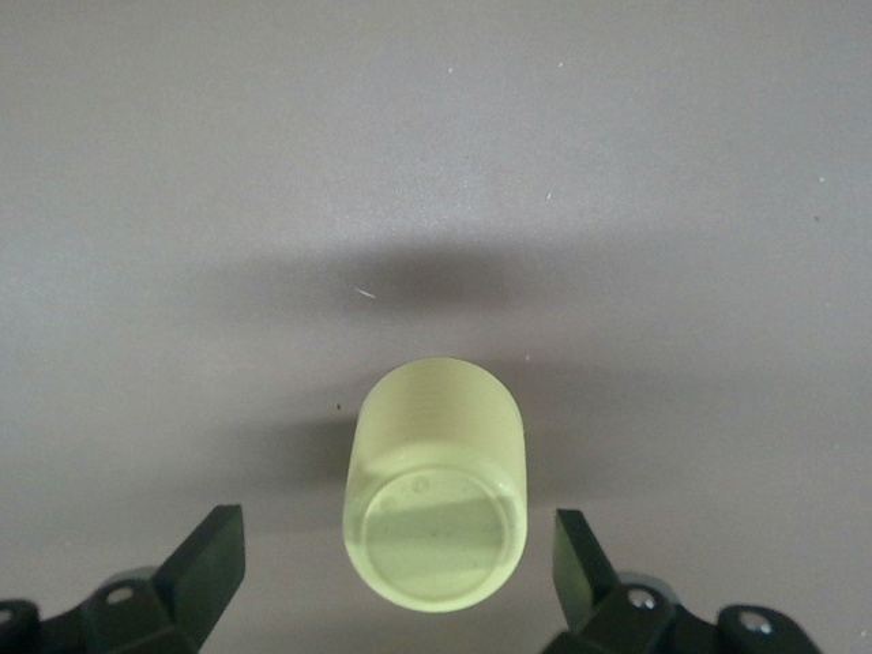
**Question:** what length is the yellow cup at (433, 521)
Use a full sentence.
**Answer:** In the real world, the longest dimension of the yellow cup at (433, 521) is about 9.8 cm.

**Question:** For my lab report, what is the width of the yellow cup at (433, 521)? Use a full sentence.
**Answer:** The real-world width of the yellow cup at (433, 521) is close to 5.5 cm.

**Question:** Quick one: depth of the yellow cup at (433, 521)? Use a full sentence.
**Answer:** The estimated depth of the yellow cup at (433, 521) from the camera is 15.5 cm.

